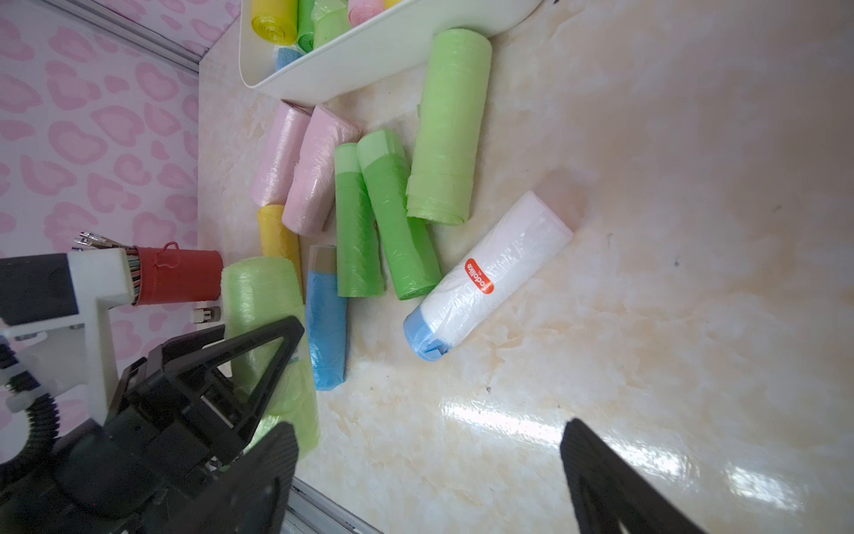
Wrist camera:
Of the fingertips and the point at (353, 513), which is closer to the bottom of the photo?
The point at (353, 513) is closer to the bottom edge than the fingertips.
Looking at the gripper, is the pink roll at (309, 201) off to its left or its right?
I'd say left.
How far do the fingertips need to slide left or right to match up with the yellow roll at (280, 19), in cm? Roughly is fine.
16 cm left, more or less.
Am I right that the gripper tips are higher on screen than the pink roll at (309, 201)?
No.
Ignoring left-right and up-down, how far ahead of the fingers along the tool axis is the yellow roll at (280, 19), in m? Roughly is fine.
Close to 0.34 m.
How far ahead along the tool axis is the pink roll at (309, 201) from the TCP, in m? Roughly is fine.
Around 0.28 m forward.
